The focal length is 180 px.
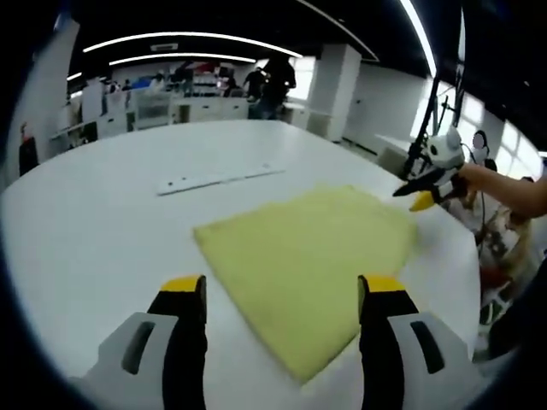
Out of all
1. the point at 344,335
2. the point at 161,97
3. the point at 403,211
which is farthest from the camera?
the point at 161,97

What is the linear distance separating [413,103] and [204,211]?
506.0 cm

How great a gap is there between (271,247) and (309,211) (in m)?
0.109

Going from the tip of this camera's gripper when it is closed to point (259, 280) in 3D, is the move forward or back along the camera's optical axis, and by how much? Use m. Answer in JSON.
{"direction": "forward", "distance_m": 0.056}

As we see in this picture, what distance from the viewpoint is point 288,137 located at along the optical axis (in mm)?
733

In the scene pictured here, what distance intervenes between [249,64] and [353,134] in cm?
419.6

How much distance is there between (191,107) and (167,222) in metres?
2.085

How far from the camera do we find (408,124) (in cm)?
341.4

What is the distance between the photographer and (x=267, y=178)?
389mm

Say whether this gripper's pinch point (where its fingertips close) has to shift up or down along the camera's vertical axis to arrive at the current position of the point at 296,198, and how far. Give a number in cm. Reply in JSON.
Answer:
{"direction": "up", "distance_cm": 5.4}

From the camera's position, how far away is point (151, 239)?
19.1cm

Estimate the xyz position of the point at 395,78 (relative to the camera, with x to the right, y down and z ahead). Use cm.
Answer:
(296.2, -318.3, 321.3)

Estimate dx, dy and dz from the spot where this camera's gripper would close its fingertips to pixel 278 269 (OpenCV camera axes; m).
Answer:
(-0.001, 0.028, 0.073)

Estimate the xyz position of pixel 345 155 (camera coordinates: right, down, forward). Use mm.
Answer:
(252, -175, 667)

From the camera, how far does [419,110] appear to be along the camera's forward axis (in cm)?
308.8

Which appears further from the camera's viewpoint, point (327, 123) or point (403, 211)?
point (327, 123)

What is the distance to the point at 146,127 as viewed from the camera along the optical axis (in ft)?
4.852

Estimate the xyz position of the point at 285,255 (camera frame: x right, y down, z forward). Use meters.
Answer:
(0.004, 0.068, 0.217)

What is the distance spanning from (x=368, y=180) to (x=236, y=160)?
0.380 m

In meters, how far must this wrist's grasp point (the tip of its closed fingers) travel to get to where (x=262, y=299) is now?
0.064

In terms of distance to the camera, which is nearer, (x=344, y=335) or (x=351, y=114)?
(x=344, y=335)

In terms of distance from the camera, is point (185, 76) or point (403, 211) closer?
point (403, 211)

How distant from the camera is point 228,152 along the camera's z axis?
0.475m

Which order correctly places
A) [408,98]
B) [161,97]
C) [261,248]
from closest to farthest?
[261,248]
[161,97]
[408,98]

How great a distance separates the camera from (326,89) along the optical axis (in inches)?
147.52

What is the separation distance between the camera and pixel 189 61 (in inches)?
155.96

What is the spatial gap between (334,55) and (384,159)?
330.5cm
